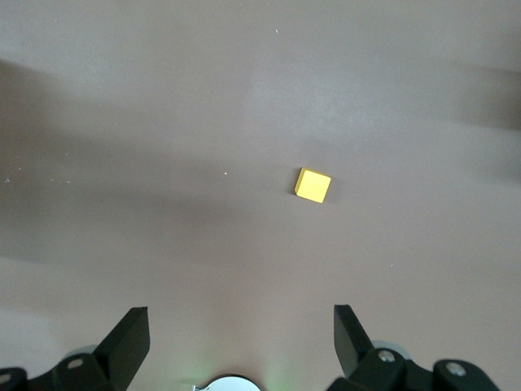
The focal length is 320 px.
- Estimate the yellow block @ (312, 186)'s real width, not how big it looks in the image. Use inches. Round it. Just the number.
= 2
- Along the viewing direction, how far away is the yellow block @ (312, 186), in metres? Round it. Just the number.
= 0.58
